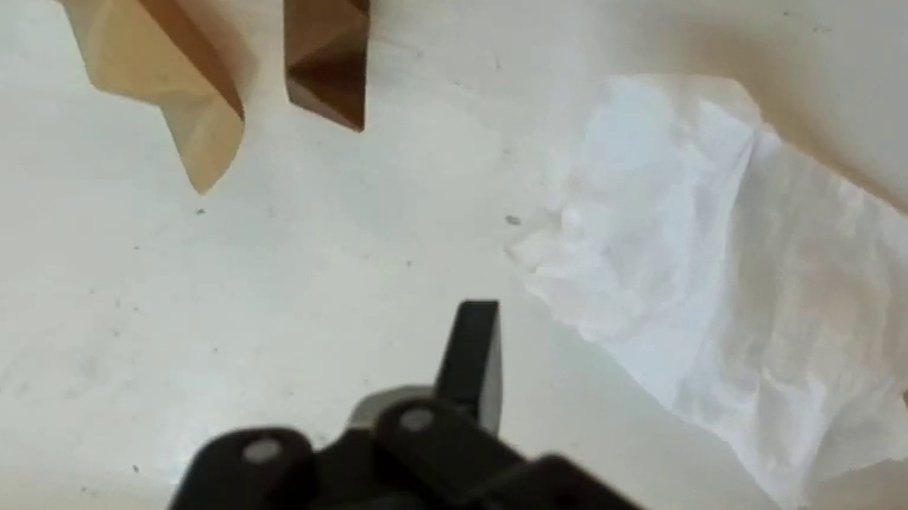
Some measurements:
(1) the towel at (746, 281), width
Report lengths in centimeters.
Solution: 10.0 centimeters
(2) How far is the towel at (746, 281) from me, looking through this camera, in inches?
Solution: 11.0 inches
